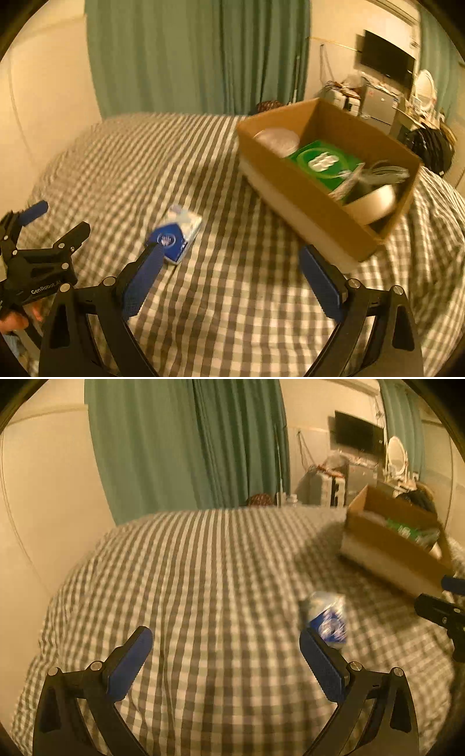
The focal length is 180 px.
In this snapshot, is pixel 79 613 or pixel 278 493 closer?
pixel 79 613

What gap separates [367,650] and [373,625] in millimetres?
41

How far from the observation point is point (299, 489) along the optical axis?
1702 mm

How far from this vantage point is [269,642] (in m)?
0.176

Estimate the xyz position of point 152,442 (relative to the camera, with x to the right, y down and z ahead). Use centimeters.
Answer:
(-38.3, -71.2, 68.3)

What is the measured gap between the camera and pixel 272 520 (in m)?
0.369

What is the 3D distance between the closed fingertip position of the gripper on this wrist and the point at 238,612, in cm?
8.7

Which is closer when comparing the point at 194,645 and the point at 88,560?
the point at 194,645

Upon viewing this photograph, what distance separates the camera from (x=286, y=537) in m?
0.318

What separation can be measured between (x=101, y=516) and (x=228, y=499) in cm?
173.7

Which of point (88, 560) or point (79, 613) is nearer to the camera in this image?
point (79, 613)

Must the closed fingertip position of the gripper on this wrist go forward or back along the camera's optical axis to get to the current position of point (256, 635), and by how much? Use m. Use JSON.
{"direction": "forward", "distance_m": 0.053}

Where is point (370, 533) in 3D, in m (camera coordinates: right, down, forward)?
(0.201, -0.061, 0.183)

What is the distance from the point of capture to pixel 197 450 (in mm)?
1382

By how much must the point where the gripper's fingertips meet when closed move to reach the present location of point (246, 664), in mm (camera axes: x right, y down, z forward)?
(21, 50, 28)

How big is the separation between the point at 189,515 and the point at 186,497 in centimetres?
78.6

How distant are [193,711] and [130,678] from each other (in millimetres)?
93

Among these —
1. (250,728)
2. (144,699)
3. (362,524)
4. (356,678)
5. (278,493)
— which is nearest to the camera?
(356,678)

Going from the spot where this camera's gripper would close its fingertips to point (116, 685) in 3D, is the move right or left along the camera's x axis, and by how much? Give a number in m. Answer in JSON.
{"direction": "left", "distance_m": 0.048}

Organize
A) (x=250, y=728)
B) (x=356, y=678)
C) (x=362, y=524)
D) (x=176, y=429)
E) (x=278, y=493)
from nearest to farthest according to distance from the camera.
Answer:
(x=356, y=678), (x=250, y=728), (x=362, y=524), (x=176, y=429), (x=278, y=493)

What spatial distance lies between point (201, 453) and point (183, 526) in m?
1.690

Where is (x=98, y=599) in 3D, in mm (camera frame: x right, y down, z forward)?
(-183, 32, 211)

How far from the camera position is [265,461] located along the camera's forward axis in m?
1.664

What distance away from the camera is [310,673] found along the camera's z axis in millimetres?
146

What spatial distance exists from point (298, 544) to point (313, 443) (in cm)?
188.3

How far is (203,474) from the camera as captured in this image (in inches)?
64.26

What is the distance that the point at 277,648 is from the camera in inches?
6.65
